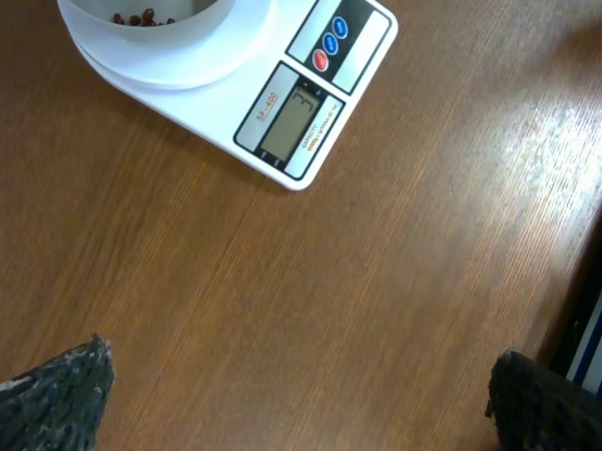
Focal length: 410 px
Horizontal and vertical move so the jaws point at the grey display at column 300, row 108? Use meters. Left 0.005 m, up 0.020 m
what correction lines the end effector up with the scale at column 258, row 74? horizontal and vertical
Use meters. Left 0.034 m, up 0.043 m
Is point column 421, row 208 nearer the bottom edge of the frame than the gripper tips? No
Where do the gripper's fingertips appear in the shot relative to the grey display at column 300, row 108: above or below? Below
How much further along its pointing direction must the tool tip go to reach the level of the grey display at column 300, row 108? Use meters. 0.224 m
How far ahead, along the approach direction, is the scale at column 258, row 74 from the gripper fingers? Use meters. 0.229 m
